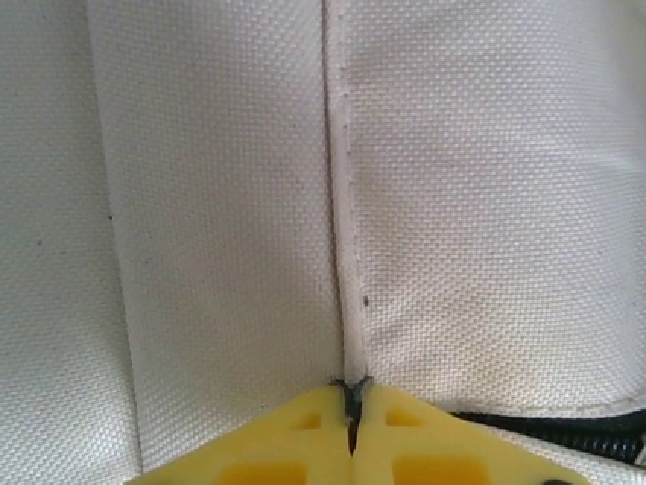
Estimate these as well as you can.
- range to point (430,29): 0.091 m
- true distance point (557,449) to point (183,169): 0.084 m
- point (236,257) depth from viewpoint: 0.095 m
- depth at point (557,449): 0.112 m
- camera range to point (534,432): 0.110 m
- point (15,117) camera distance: 0.087 m
